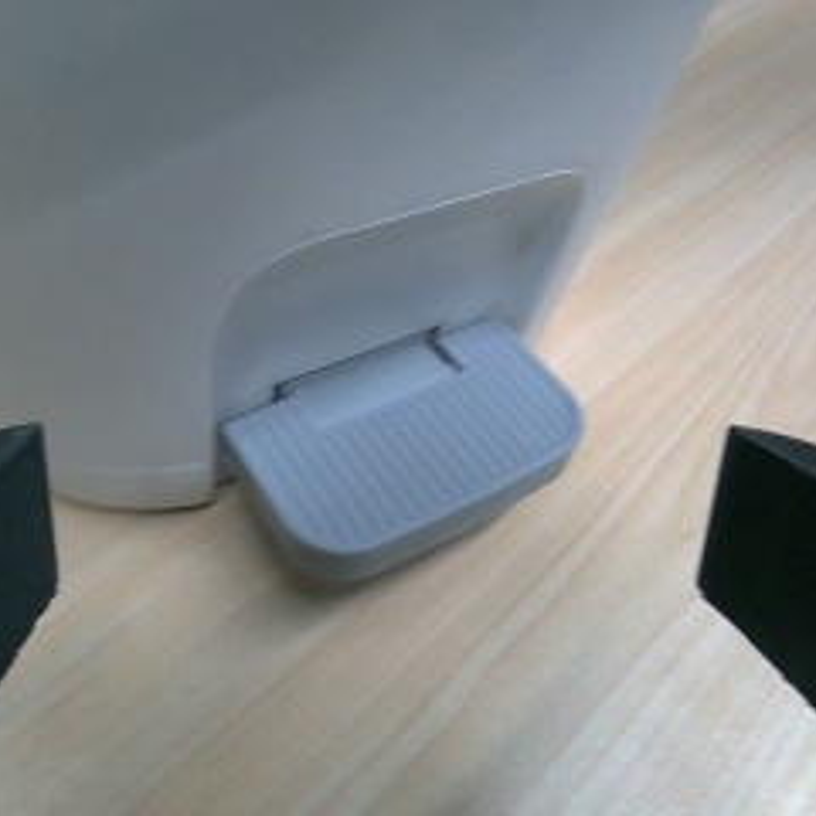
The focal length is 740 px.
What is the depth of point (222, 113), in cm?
8.9
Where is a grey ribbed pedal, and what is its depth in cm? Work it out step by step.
Location: (399, 443)
Edge pixels: (367, 353), (452, 535)
Size in the image = sqrt((452 - 367)**2 + (535 - 353)**2) = 201 px
Real size ~ 4.3 cm
Distance from the camera = focal length * real size / size in the image = 740 * 4.3 / 201 = 15.8 cm
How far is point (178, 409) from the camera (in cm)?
12.8
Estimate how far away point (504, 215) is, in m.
0.14
